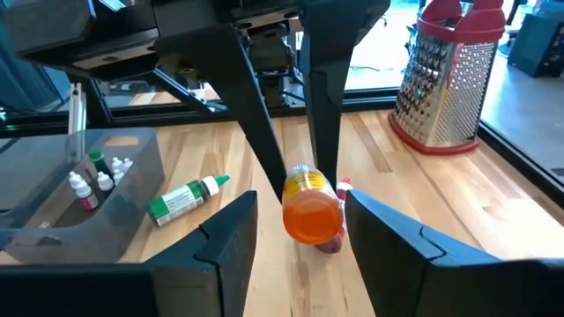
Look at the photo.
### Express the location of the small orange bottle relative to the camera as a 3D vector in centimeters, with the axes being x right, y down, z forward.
1.0, 1.7, 8.9

